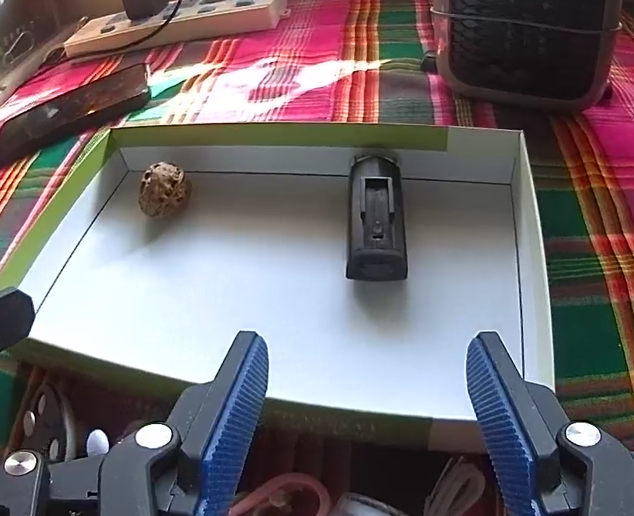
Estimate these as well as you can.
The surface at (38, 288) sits 0.220 m from the camera.
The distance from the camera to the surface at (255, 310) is 0.208 m.
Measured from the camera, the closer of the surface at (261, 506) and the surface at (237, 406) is the surface at (237, 406).
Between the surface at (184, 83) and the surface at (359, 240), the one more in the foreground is the surface at (359, 240).
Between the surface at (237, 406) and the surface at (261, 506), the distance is 0.069 m.
